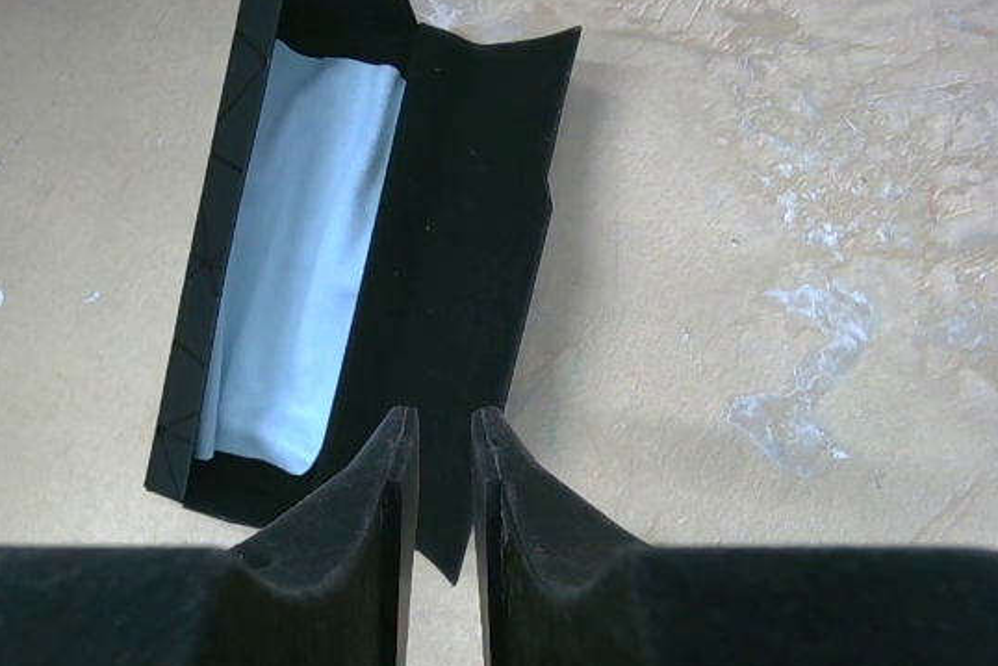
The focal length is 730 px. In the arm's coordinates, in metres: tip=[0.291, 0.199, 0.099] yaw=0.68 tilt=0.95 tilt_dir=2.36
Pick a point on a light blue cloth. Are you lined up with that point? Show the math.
Light blue cloth: pixel (329, 114)
Going straight down, the gripper lands at: (487, 408)
Error right in the image ≈ -0.049 m
Error up in the image ≈ 0.095 m
Image right, in the arm's axes = (cos(yaw), sin(yaw)) = (cos(0.68), sin(0.68)) = (0.778, 0.629)
Image up, in the arm's axes = (-sin(yaw), cos(yaw)) = (-0.629, 0.778)
Move = error right × image right + error up × image up = -0.049 × (0.778, 0.629) + 0.095 × (-0.629, 0.778) = (-0.098, 0.043) m
Target = tip + move = (0.291, 0.199) + (-0.098, 0.043) = (0.193, 0.242) m
Length of the move = √((-0.098)² + 0.043²) = 0.107 m
Lined up (within 0.02 m)? 0.107 ≥ 0.02, so no
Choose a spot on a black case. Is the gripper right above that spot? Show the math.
Black case: pixel (464, 201)
Going straight down, the gripper lands at: (487, 408)
Error right in the image ≈ -0.006 m
Error up in the image ≈ 0.064 m
Image right, in the arm's axes = (cos(yaw), sin(yaw)) = (cos(0.68), sin(0.68)) = (0.778, 0.629)
Image up, in the arm's axes = (-sin(yaw), cos(yaw)) = (-0.629, 0.778)
Move = error right × image right + error up × image up = -0.006 × (0.778, 0.629) + 0.064 × (-0.629, 0.778) = (-0.045, 0.046) m
Target = tip + move = (0.291, 0.199) + (-0.045, 0.046) = (0.246, 0.245) m
Length of the move = √((-0.045)² + 0.046²) = 0.064 m
Lined up (within 0.02 m)? 0.064 ≥ 0.02, so no
